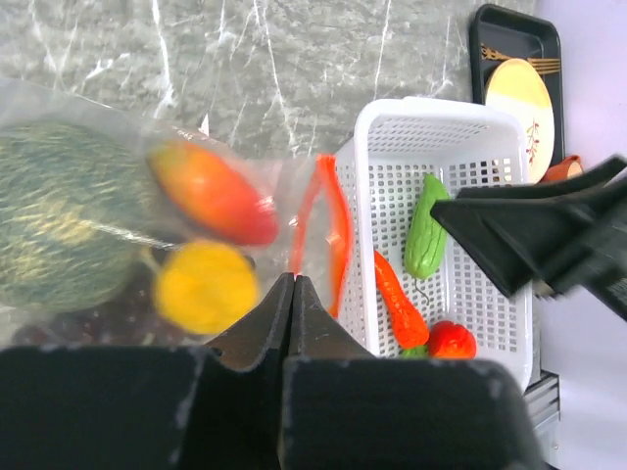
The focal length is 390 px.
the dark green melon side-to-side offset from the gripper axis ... left: 12 centimetres
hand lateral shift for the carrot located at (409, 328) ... right: 12 centimetres
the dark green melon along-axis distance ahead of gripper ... 7 centimetres
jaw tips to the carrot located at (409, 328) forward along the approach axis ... 13 centimetres
